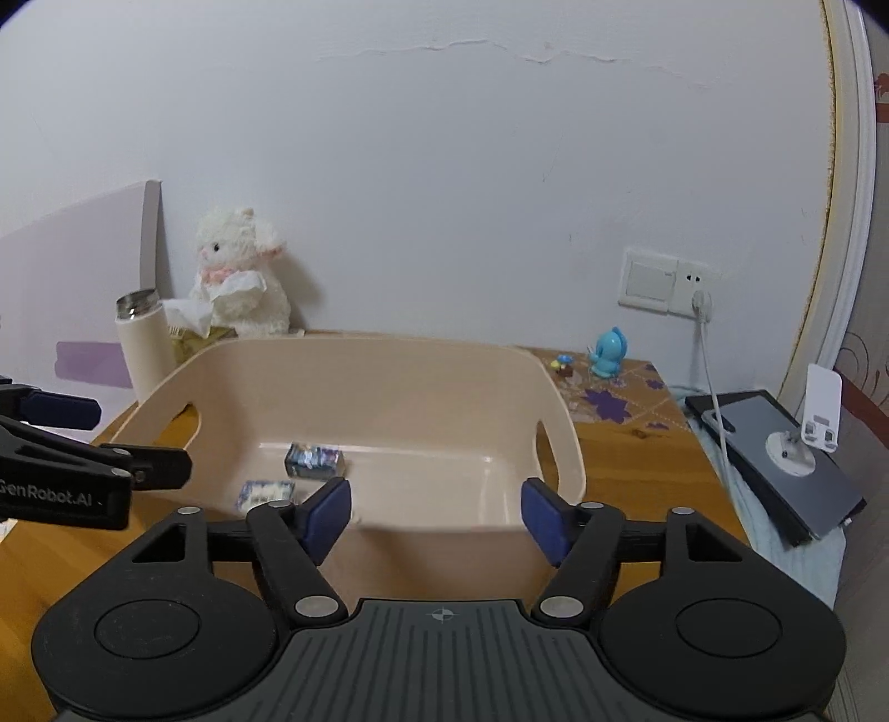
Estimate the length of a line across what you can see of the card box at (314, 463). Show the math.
True size ≈ 3.1 cm
Edges: (313, 480), (316, 445)
Size in pixels = sqrt((316 - 313)^2 + (480 - 445)^2) = 35 px
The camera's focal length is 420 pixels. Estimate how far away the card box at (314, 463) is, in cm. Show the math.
Depth = focal length * true size / size in pixels = 420 * 3.1 / 35 = 37.2 cm
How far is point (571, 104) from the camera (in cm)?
44.9
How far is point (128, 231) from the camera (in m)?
0.54
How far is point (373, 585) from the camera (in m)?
0.21
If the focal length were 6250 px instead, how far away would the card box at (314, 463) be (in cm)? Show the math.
Depth = focal length * true size / size in pixels = 6250 * 3.1 / 35 = 553.6 cm
